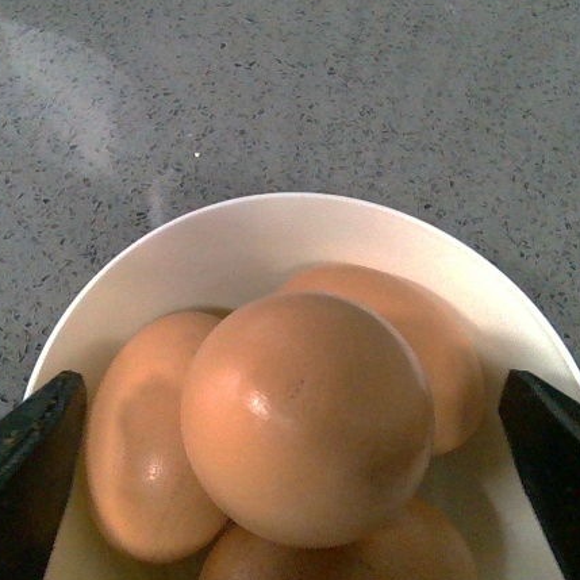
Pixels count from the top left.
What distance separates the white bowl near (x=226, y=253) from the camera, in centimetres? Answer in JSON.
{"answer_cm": 13.6}
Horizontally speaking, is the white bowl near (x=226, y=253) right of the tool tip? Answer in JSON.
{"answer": false}
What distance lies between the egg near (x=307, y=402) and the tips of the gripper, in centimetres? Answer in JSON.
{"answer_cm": 2.6}
